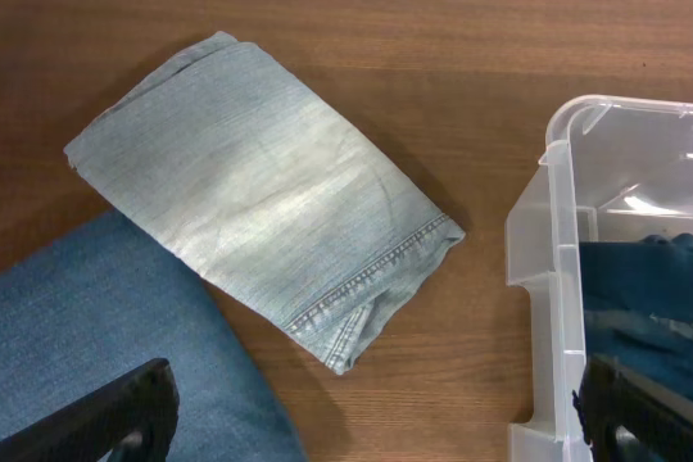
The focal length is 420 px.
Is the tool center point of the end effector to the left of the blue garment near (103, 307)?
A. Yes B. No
B
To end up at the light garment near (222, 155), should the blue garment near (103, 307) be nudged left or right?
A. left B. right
B
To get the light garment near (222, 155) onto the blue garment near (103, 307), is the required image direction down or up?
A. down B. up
A
